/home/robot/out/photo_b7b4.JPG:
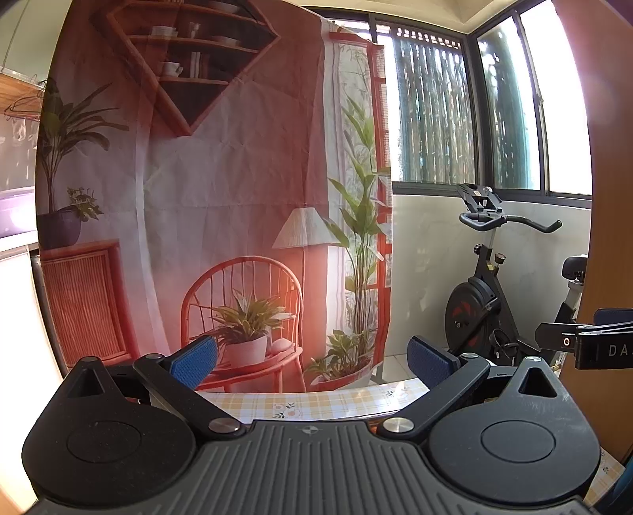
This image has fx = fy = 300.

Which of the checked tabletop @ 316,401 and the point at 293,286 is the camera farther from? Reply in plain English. That would be the point at 293,286.
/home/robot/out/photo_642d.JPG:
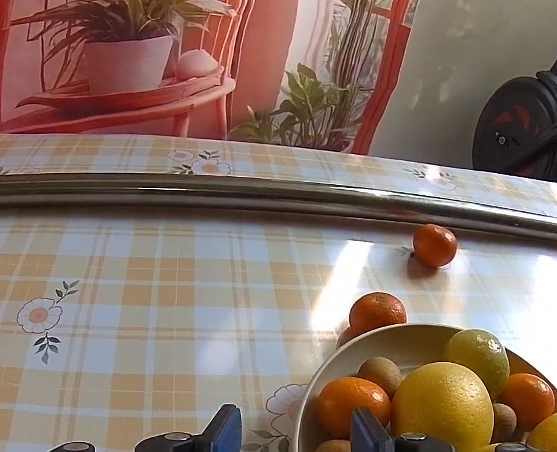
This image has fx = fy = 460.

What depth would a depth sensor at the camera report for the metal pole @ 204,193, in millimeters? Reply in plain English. Maybe 372 mm.
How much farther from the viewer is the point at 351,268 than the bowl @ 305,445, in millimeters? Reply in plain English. Just about 153 mm.
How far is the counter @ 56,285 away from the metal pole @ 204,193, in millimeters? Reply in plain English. roughly 140 mm
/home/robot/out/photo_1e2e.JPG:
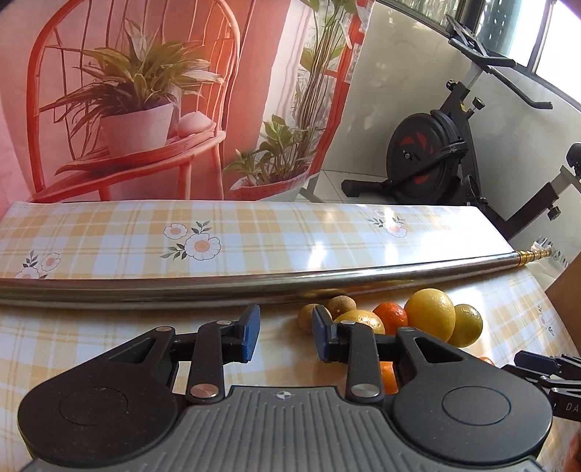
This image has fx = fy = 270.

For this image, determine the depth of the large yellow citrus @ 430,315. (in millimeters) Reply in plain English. About 216 mm.
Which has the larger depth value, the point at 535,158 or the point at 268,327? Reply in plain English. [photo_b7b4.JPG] It would be the point at 535,158.
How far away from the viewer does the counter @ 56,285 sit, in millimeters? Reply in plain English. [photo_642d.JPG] Maybe 288 mm.
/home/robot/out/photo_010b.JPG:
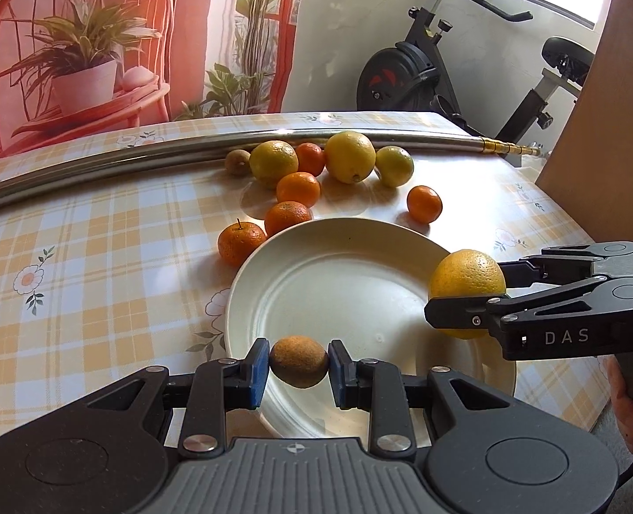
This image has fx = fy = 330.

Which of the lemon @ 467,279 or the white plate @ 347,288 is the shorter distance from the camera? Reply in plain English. The lemon, by the look of it.
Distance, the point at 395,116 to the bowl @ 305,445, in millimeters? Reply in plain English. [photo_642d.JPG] approx 1461 mm
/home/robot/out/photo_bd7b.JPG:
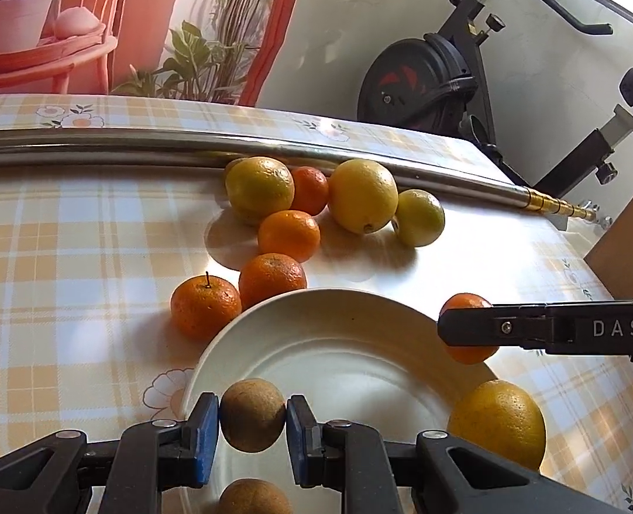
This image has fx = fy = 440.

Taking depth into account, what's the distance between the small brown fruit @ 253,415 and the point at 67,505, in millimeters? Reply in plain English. Best guess: 73 mm.
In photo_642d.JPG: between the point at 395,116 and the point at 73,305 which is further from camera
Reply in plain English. The point at 395,116 is the more distant one.
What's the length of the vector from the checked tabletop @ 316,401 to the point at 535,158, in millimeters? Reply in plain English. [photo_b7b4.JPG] It's about 1681 mm.
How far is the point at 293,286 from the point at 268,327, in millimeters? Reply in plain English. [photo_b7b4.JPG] Estimated: 150 mm.
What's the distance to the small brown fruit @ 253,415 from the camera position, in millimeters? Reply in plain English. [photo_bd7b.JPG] 133 mm from the camera.
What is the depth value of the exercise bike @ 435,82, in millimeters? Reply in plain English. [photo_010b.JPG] About 1043 mm from the camera.
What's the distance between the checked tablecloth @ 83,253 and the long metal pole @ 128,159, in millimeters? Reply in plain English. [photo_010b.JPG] My estimate is 116 mm.
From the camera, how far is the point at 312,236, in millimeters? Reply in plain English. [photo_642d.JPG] Somewhere near 382 mm.
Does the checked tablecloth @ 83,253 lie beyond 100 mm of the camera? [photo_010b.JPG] Yes
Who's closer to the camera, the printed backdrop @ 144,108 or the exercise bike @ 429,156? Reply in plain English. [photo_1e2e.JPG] Going with the printed backdrop.
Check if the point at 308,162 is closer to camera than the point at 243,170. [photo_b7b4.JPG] No
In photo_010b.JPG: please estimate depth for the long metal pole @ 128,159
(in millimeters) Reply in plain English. The long metal pole @ 128,159 sits about 282 mm away.
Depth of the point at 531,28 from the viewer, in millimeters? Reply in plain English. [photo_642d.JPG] 1348 mm.
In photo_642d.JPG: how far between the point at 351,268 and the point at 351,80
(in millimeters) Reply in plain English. 727 mm
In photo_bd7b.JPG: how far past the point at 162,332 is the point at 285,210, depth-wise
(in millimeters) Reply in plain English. 67 mm, approximately.
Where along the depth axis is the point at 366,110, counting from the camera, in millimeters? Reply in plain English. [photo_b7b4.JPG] Maybe 1025 mm.
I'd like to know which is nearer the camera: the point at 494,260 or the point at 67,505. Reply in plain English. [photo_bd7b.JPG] The point at 67,505 is nearer the lens.
